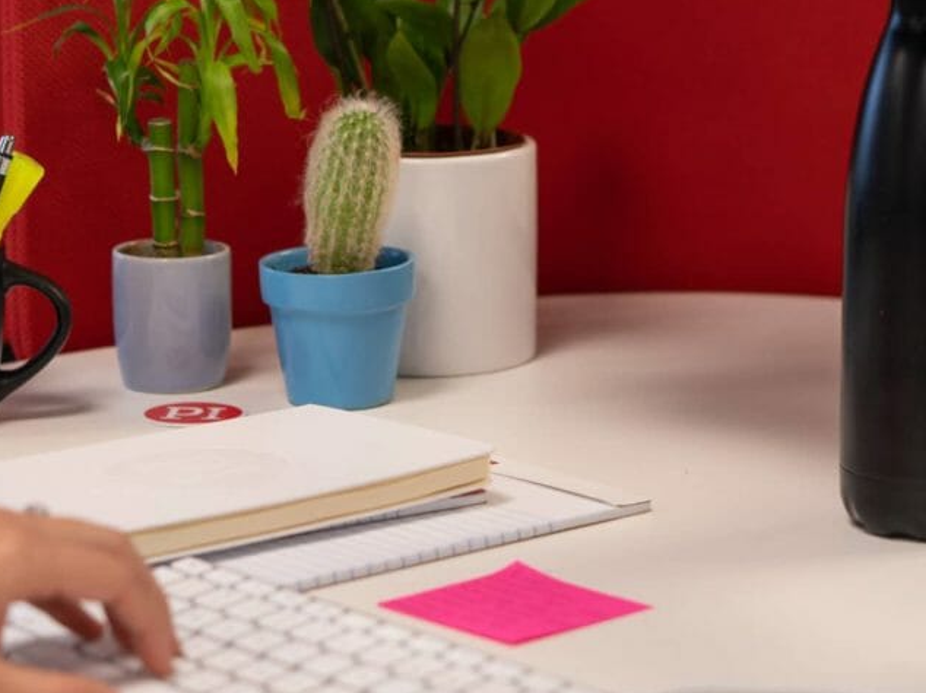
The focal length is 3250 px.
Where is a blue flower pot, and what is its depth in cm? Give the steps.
Pixel: (338, 327)
Edges: (304, 248), (361, 407)
Apparent size = √((361 − 304)² + (407 − 248)²) = 169 px
Real size ≈ 8.5 cm
Distance = focal length × real size / apparent size = 3250 × 8.5 / 169 = 163.5 cm
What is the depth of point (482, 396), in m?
1.668
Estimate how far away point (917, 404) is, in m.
1.432
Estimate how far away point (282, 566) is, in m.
1.391
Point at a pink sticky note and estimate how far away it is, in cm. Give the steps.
Pixel: (513, 604)
Edges: (381, 604), (647, 607)
Apparent size = √((647 − 381)² + (607 − 604)²) = 266 px
Real size ≈ 11.2 cm
Distance = focal length × real size / apparent size = 3250 × 11.2 / 266 = 136.8 cm
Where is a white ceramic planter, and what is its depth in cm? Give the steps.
Pixel: (469, 258)
Edges: (463, 372), (472, 153)
Apparent size = √((472 − 463)² + (372 − 153)²) = 219 px
Real size ≈ 11.5 cm
Distance = focal length × real size / apparent size = 3250 × 11.5 / 219 = 170.7 cm
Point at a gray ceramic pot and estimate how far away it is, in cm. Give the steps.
Pixel: (171, 317)
Edges: (168, 257), (175, 391)
Apparent size = √((175 − 168)² + (391 − 257)²) = 134 px
Real size ≈ 6.9 cm
Distance = focal length × real size / apparent size = 3250 × 6.9 / 134 = 167.4 cm
